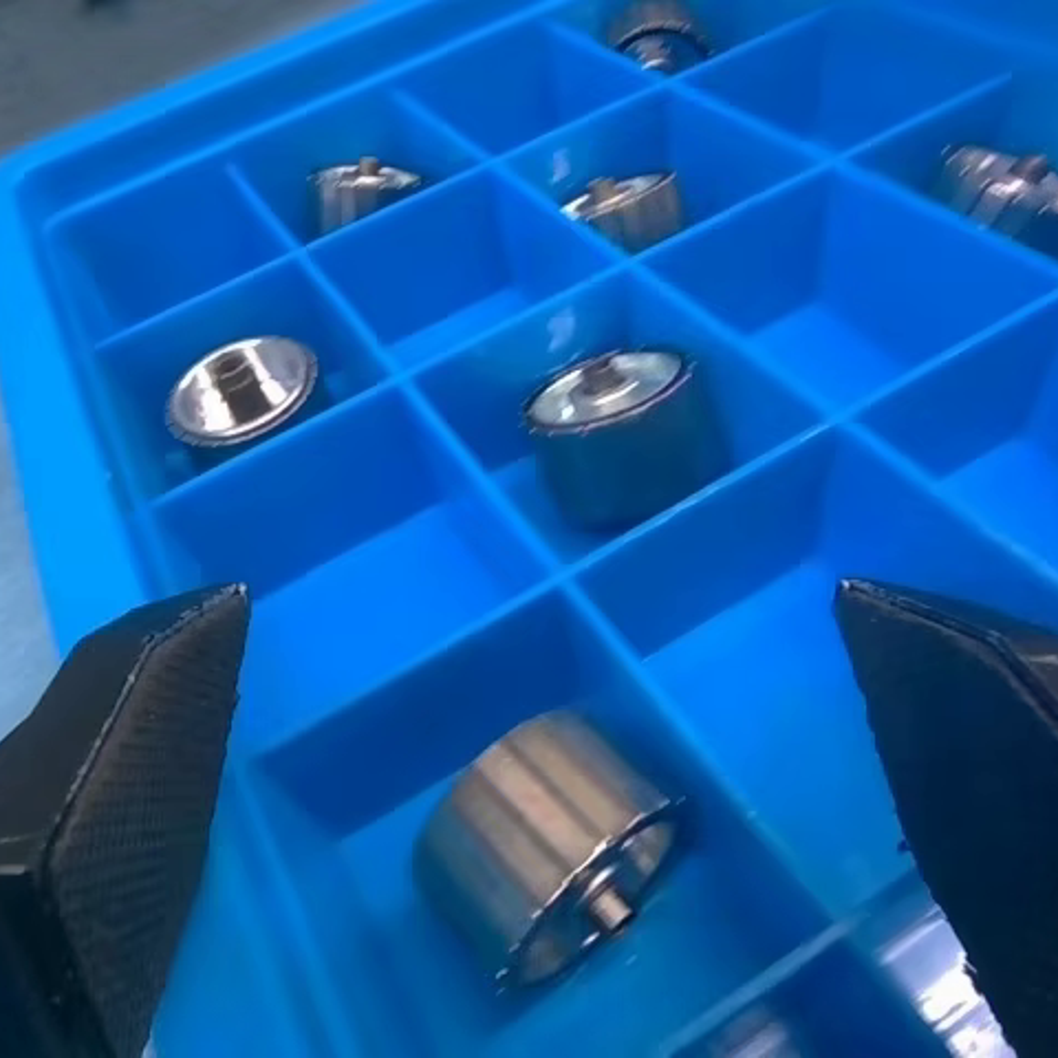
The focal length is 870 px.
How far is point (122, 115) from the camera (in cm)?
21.8
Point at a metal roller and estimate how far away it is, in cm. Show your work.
Location: (552, 847)
Edge pixels: (453, 921), (636, 772)
Apparent size = √((636 − 453)² + (921 − 772)²) = 236 px
Real size ≈ 3.1 cm
Depth = focal length × real size ÷ apparent size = 870 × 3.1 ÷ 236 = 11.4 cm
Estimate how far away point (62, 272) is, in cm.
20.1
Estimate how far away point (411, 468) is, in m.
0.18
